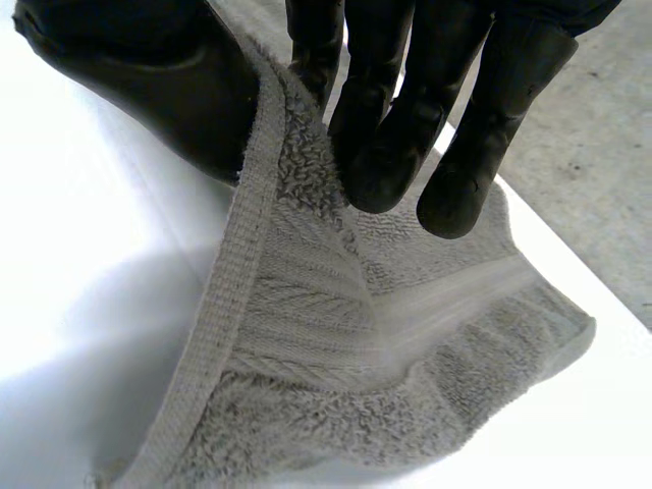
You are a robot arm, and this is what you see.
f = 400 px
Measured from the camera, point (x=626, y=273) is 52.0 cm away.
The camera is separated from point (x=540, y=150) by 56.2 cm.
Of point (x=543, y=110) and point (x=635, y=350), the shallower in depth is point (x=635, y=350).
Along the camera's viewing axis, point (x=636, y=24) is 47.7 cm out.
